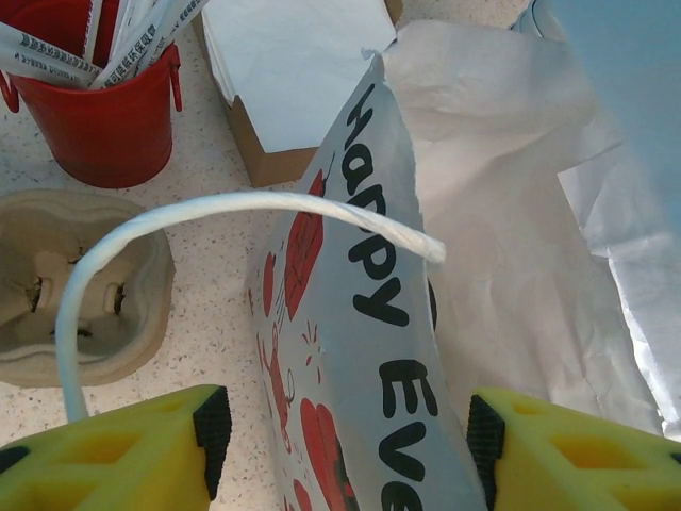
- the beige pulp tray near <101, 327> left or right of hand: left
- fingers to the bag near <362, 320> forward along the approach axis: 25 mm
- forward gap from the fingertips along the approach axis to the red bucket near <108, 132>: 204 mm
- the beige pulp tray near <101, 327> ahead of fingertips along the approach axis: 137 mm
- gripper-frame in-plane TCP move to the bag near <362, 320>: right: 4 mm, up: 6 mm
- TCP line-up move for the red bucket near <108, 132>: left: 157 mm, up: 22 mm
